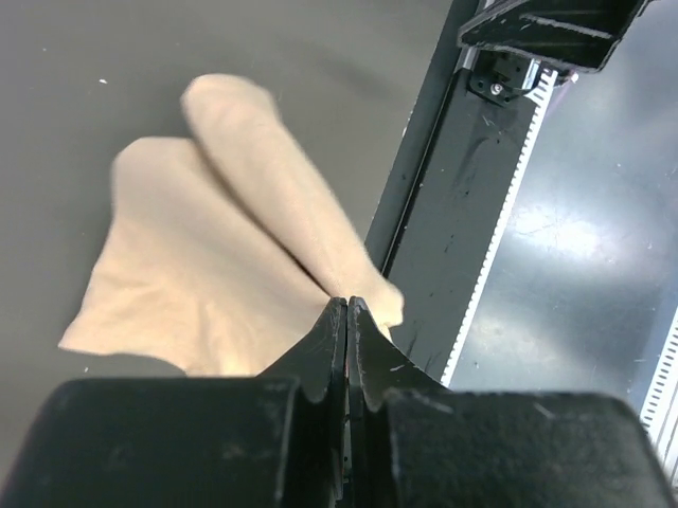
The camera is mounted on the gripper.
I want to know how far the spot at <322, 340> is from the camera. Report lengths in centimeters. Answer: About 10.3 centimeters from the camera.
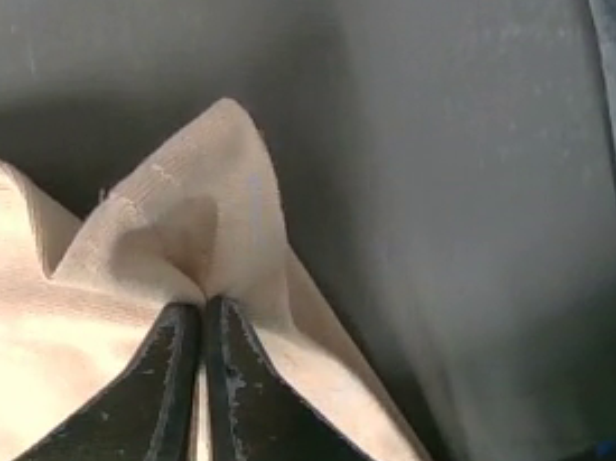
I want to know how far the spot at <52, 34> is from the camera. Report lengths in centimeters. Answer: About 14.7 centimeters from the camera.
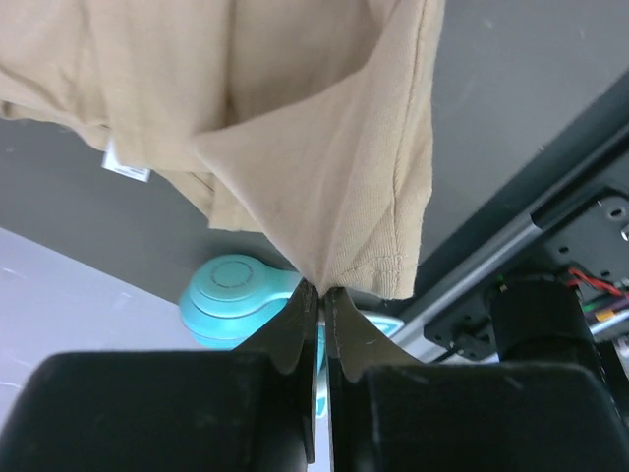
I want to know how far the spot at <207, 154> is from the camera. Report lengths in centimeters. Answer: About 23.3 centimeters from the camera.
